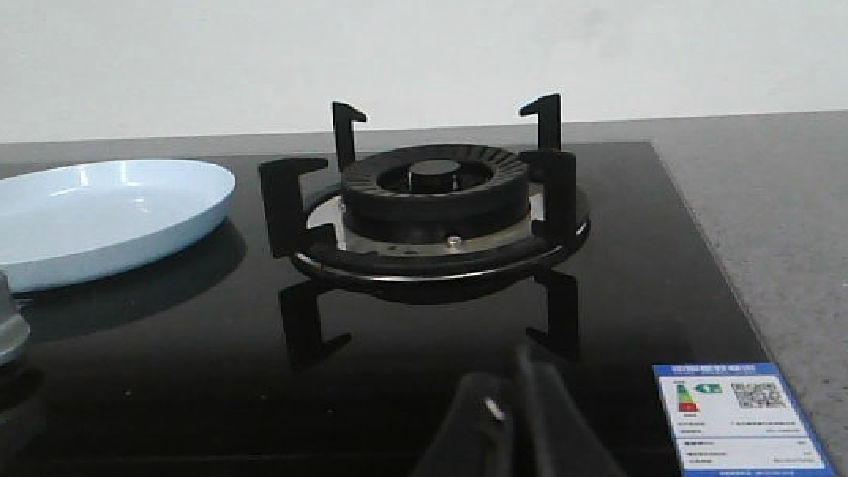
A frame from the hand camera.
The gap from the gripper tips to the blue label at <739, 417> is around 6.8 in.
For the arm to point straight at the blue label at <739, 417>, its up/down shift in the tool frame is 3.4 in down.
